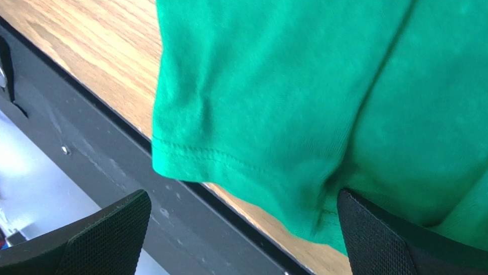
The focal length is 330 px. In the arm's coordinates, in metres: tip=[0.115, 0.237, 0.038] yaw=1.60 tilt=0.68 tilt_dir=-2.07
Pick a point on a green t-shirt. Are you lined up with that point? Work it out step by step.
Green t-shirt: at (374, 82)
Spot straight below the gripper: (261, 180)
Gap right in the picture ≈ 0.043 m
Gap up in the picture ≈ 0.054 m
Picture right, in the arm's axes = (cos(yaw), sin(yaw)) = (cos(1.60), sin(1.60)) = (-0.029, 1.000)
Picture up, in the arm's axes = (-sin(yaw), cos(yaw)) = (-1.000, -0.029)
Move = gap right × picture right + gap up × picture up = 0.043 × (-0.029, 1.000) + 0.054 × (-1.000, -0.029) = (-0.055, 0.041) m
Goal = tip + move = (0.115, 0.237) + (-0.055, 0.041) = (0.060, 0.278) m
Length of the move = √((-0.055)² + 0.041²) = 0.069 m
Lined up (within 0.02 m)? 0.069 ≥ 0.02, so no
